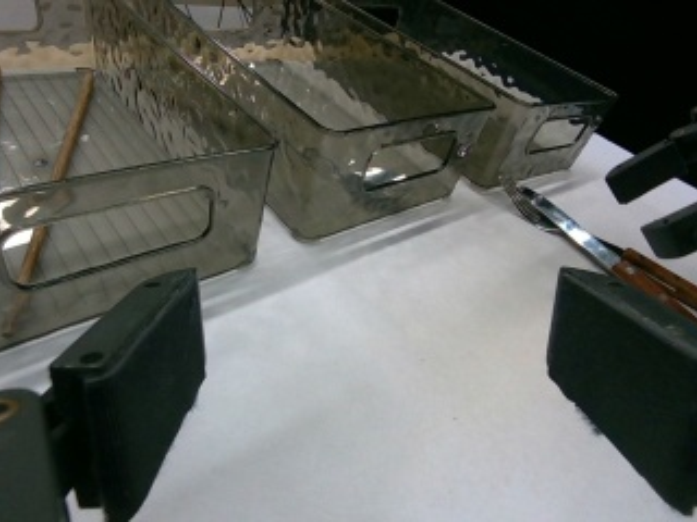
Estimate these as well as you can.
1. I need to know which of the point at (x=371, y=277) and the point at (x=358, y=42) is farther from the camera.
point at (x=358, y=42)
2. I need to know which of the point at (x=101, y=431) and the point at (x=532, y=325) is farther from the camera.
point at (x=532, y=325)
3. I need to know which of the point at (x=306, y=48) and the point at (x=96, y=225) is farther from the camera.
point at (x=306, y=48)
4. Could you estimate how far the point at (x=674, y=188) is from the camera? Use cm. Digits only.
49.4
